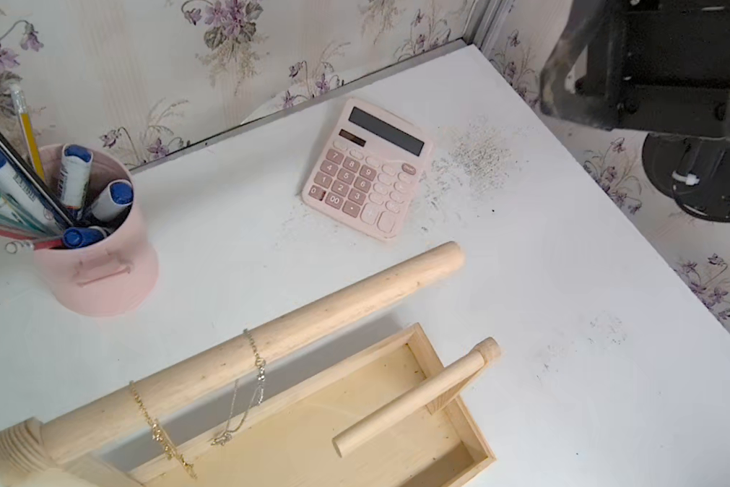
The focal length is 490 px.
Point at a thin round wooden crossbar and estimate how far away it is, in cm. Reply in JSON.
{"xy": [105, 420], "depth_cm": 20.4}
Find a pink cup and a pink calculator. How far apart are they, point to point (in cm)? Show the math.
Pink cup: at (100, 279), depth: about 39.6 cm
Pink calculator: at (375, 155), depth: about 59.4 cm
Gap in the image plane: about 25.4 cm
Depth gap = 59.4 - 39.6 = 19.8 cm
Total distance = sqrt(gap in the image plane^2 + depth gap^2) = sqrt(25.4^2 + 19.8^2) = 32.2 cm
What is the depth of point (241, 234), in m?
0.528
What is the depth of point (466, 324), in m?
0.567
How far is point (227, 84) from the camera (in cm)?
55.5
